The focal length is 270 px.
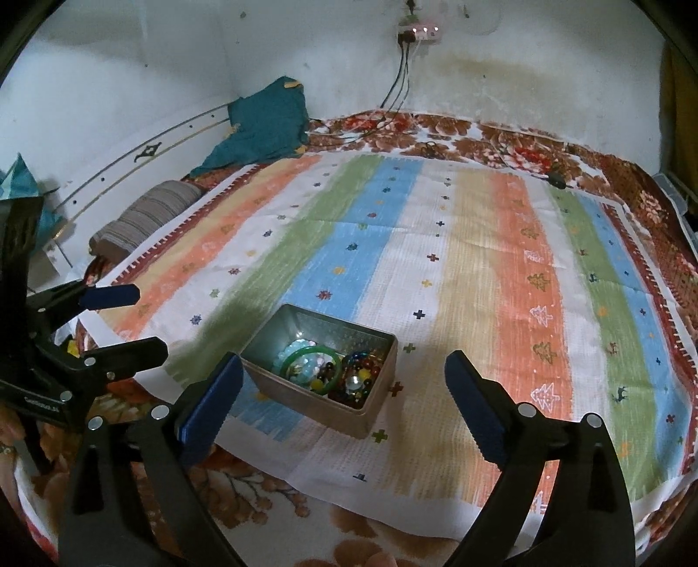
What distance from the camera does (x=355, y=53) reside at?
0.799 m

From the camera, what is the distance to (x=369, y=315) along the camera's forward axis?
1.194 feet

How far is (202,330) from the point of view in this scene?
36.6 centimetres

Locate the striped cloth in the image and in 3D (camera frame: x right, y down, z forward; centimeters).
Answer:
(480, 262), at (21.7, -3.8, 40.3)

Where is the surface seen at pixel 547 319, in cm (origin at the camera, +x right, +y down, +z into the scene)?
(29.3, 5.0, 31.2)

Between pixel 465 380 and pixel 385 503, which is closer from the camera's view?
pixel 465 380

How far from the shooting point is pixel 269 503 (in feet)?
0.504

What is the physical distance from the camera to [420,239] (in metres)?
0.459

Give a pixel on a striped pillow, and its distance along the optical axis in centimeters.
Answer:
[144, 218], 60.8 centimeters

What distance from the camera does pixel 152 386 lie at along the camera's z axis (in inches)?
9.63

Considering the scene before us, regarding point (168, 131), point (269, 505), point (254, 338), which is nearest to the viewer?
point (269, 505)

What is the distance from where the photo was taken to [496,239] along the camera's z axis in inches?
17.32

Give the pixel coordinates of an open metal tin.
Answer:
[350,418]

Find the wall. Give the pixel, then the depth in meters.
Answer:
[356,65], 0.838 meters

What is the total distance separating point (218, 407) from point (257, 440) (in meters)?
0.177

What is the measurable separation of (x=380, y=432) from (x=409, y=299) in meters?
0.192

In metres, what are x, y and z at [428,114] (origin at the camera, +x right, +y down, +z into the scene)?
(0.318, -0.677, 0.879)

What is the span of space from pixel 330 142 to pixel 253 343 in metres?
0.880

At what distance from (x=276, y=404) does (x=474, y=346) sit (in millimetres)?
249

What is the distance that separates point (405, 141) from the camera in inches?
33.09

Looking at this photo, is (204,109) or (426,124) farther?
(204,109)

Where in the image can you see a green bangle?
(333, 369)
